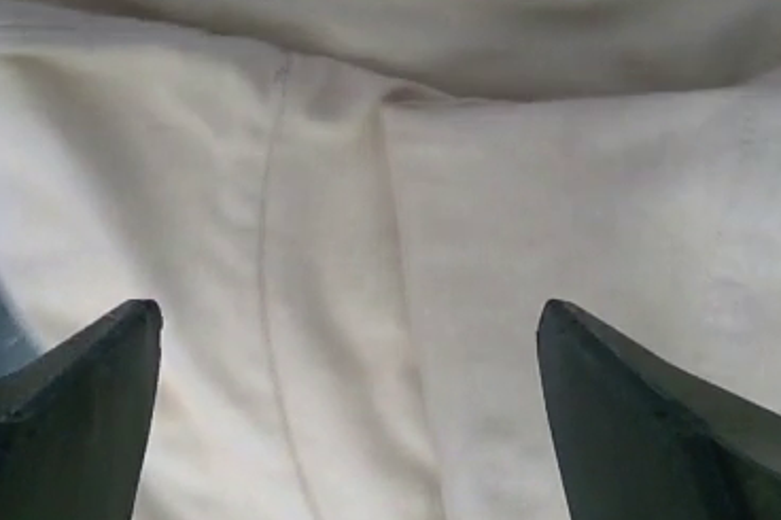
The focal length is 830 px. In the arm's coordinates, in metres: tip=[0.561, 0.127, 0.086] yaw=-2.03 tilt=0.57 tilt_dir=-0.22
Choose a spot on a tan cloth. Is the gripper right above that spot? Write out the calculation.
Tan cloth: at (344, 111)
Spot straight below the gripper: (389, 205)
Offset right in the picture ≈ -0.012 m
Offset up in the picture ≈ 0.026 m
Picture right, in the arm's axes = (cos(yaw), sin(yaw)) = (cos(-2.03), sin(-2.03)) = (-0.443, -0.896)
Picture up, in the arm's axes = (-sin(yaw), cos(yaw)) = (0.896, -0.443)
Move = offset right × picture right + offset up × picture up = -0.012 × (-0.443, -0.896) + 0.026 × (0.896, -0.443) = (0.029, -0.001) m
Target = tip + move = (0.561, 0.127) + (0.029, -0.001) = (0.590, 0.126) m
Distance to move = √(0.029² + (-0.001)²) = 0.029 m
Lined up (within 0.02 m)? 0.029 ≥ 0.02, so no
